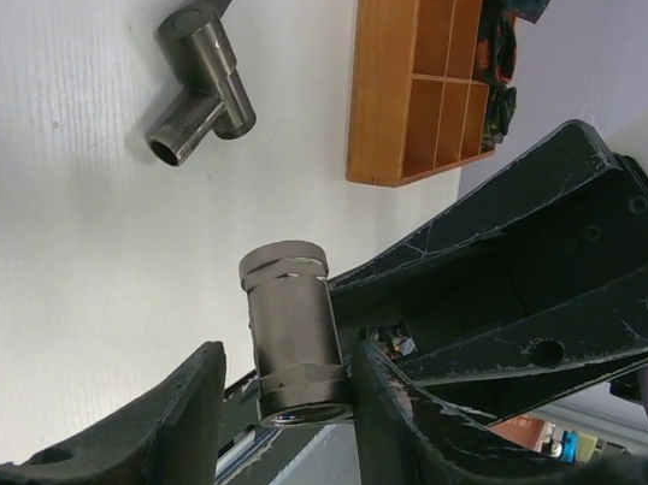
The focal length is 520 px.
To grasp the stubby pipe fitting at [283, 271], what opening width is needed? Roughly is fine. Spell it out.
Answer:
twenty-two millimetres
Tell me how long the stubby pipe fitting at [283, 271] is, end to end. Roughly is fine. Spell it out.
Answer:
fifty millimetres
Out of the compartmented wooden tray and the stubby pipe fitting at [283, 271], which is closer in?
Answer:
the stubby pipe fitting
